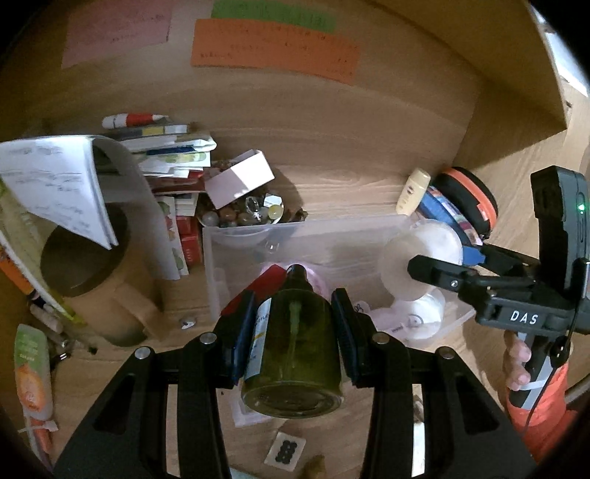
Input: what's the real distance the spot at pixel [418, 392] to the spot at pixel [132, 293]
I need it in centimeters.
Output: ~24.7 centimeters
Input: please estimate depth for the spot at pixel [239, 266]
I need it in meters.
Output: ~0.237 meters
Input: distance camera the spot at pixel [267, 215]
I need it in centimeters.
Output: ~25.5 centimeters
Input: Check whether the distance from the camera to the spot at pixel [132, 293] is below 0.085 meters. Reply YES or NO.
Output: NO
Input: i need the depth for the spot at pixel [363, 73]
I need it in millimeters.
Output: ~235 millimeters
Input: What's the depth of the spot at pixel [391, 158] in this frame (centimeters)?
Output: ~35.5 centimeters
